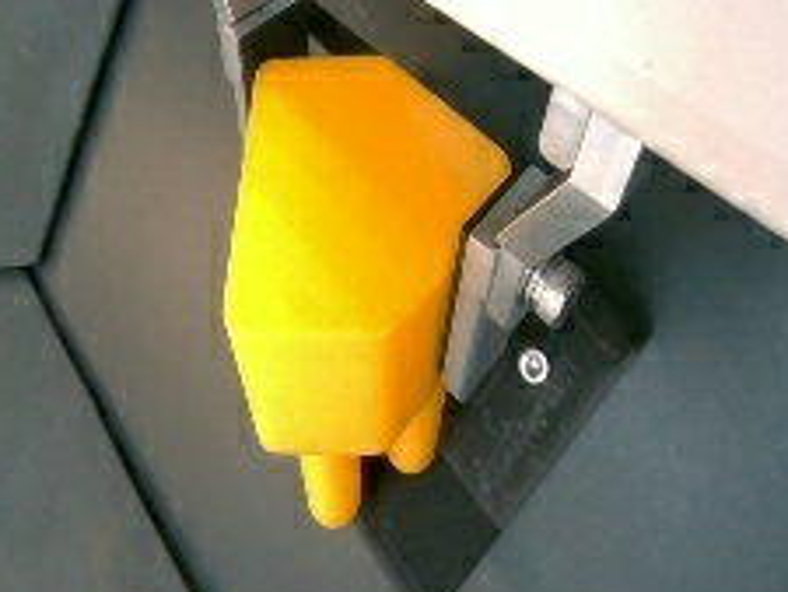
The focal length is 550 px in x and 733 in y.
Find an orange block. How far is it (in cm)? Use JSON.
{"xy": [358, 190], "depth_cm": 12.5}
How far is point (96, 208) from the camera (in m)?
0.335
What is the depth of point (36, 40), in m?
0.308
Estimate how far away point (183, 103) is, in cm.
29.2
